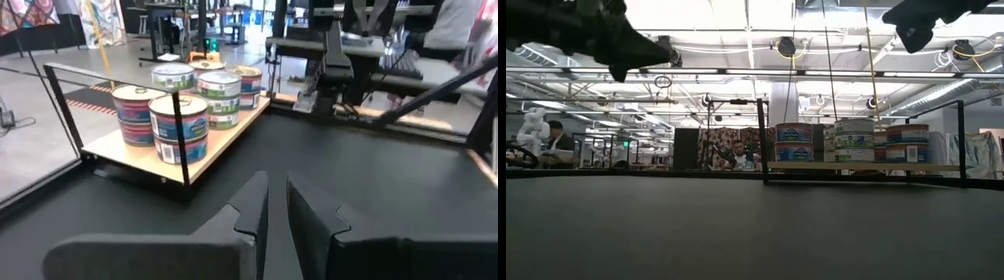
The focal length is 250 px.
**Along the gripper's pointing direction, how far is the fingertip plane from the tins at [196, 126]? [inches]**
Approx. 10.1in.

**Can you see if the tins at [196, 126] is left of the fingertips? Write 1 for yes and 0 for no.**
1

